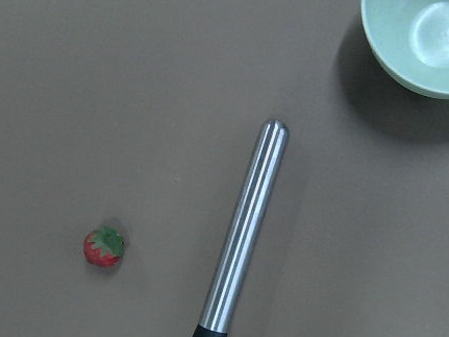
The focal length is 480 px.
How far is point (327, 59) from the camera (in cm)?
39.2
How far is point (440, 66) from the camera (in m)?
0.370
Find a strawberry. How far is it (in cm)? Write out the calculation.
Position in the image: (102, 244)
Edges: (83, 246), (123, 246)
Span in pixels = 123 - 83 = 40 px
Physical span ≈ 3.0 cm
Distance from the camera = focal length × physical span / span in pixels = 480 × 3.0 / 40 = 36.0 cm
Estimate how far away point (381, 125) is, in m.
0.383
